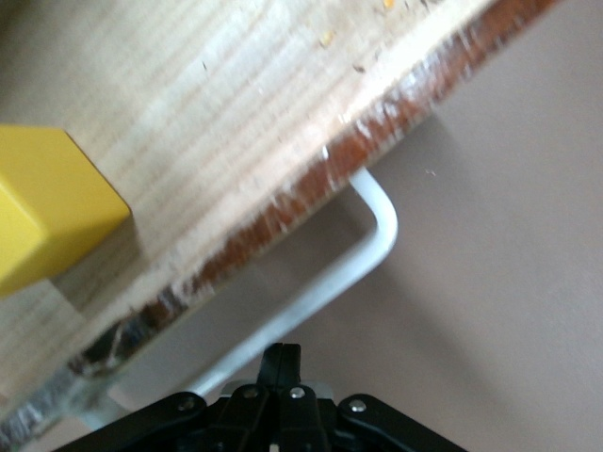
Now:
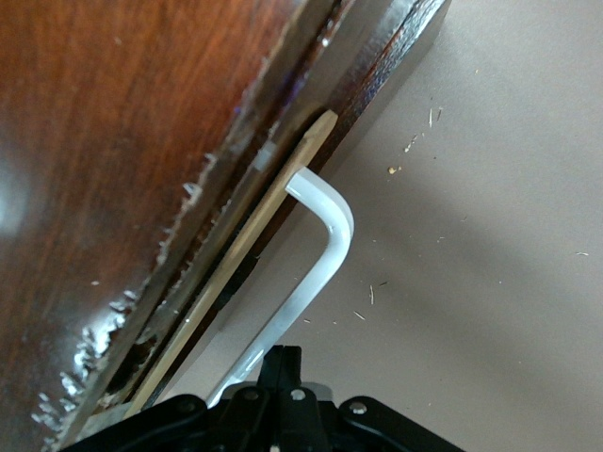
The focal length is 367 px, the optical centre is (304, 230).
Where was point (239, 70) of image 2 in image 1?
moved
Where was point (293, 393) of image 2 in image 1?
on the gripper
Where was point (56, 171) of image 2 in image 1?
out of view
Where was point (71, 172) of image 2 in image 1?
out of view
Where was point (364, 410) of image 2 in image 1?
on the gripper
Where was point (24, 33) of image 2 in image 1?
out of view
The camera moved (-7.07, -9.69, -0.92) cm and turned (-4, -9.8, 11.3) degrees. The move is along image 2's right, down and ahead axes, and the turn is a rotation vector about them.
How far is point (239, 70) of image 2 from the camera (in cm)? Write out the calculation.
Same point in image 1: it moved, so can't triangulate
Estimated depth ~ 6.0 cm
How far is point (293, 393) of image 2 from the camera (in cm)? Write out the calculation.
Same point in image 1: it moves with the camera, so can't triangulate
Estimated depth ~ 11.7 cm
